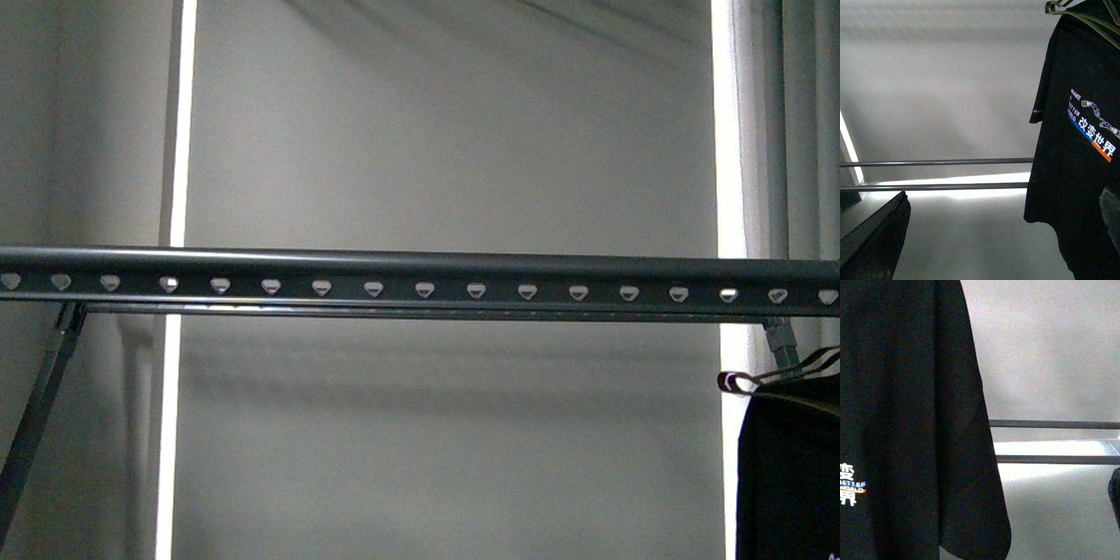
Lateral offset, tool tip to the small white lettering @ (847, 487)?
left 88 mm
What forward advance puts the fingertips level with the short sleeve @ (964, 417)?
185 mm
